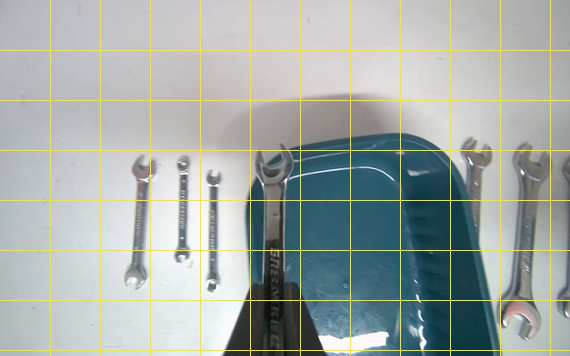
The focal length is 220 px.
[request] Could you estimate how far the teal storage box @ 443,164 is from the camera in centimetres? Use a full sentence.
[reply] The teal storage box @ 443,164 appears at a camera distance of 18.6cm.
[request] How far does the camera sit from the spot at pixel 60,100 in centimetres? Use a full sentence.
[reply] In camera coordinates, the spot at pixel 60,100 has a depth of 22.8cm.
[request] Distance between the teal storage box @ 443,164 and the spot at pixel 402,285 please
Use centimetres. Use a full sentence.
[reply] In the real scene, the teal storage box @ 443,164 and the spot at pixel 402,285 are separated by 11.7cm, point to point.
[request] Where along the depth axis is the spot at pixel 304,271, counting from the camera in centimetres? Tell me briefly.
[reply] The spot at pixel 304,271 is at a depth of 22.3cm.
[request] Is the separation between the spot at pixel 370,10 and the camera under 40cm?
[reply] Yes
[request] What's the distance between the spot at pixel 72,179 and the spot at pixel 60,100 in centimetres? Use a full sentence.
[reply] The distance of the spot at pixel 72,179 from the spot at pixel 60,100 is about 8.3cm.
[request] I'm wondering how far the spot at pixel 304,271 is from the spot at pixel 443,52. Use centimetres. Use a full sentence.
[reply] Going straight from the spot at pixel 443,52 to the spot at pixel 304,271 covers 26.3cm.
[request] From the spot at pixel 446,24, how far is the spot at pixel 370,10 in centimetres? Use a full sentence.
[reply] The spot at pixel 370,10 lies at a distance from the spot at pixel 446,24 of about 8.4cm.
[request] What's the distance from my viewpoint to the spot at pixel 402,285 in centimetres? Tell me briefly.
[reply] The depth of the spot at pixel 402,285 is 22.8cm.
